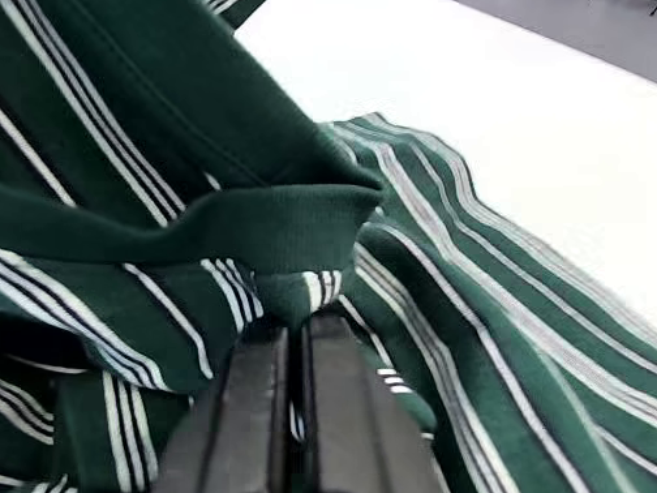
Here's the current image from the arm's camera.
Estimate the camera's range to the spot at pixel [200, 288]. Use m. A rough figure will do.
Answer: Close to 0.08 m.
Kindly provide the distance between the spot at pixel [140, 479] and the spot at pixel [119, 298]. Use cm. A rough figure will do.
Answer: I'd say 4 cm.
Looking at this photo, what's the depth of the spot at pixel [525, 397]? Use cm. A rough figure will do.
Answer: That's 10 cm.
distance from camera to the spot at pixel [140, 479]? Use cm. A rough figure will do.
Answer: 8 cm, roughly.
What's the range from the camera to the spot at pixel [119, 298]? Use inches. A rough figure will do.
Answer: The spot at pixel [119, 298] sits about 3 in away.
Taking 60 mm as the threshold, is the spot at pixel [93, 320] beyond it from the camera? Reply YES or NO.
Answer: YES
